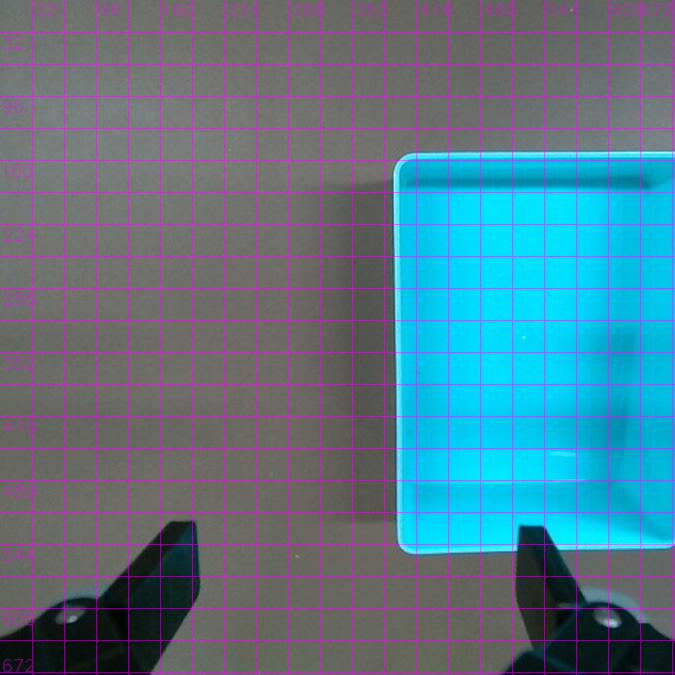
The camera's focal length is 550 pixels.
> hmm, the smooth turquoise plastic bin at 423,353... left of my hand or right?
right
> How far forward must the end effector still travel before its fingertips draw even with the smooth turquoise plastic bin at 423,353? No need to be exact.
352 mm
